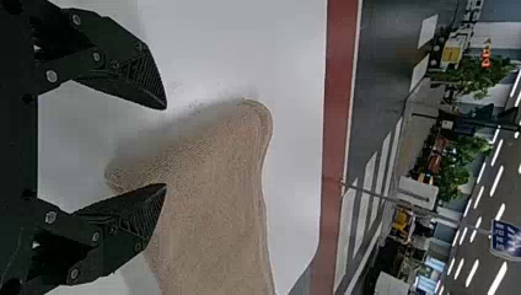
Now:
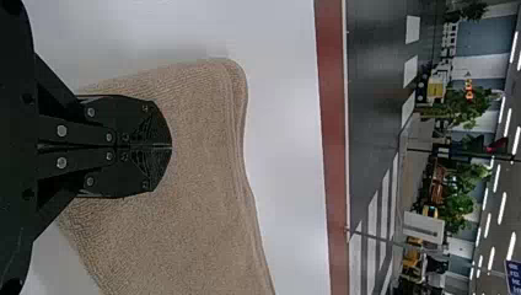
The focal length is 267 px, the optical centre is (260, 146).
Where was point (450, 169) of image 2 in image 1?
[451, 140]
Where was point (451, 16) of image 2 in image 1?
out of view
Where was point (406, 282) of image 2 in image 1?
[392, 241]
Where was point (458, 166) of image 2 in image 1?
[460, 138]
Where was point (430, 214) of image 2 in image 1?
[425, 181]
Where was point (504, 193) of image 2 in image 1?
[501, 167]
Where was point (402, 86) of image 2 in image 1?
[416, 47]
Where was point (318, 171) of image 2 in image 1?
[320, 40]
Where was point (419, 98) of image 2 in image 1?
[432, 63]
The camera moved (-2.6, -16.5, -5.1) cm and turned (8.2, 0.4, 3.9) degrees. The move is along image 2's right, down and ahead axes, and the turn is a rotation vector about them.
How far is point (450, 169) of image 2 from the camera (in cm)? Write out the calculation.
In image 1: (451, 140)
Lens distortion: small
With the camera's turn undone = (451, 140) rotated by (-8.2, -0.4, -3.9) degrees = (449, 165)
Parallax in y = 165 - 169 = -4 px, too small to triangulate
Depth by eye ~ 1207.2 cm
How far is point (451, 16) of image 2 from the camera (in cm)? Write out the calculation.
In image 1: out of view, so can't triangulate
Depth by eye ~ 1180.7 cm
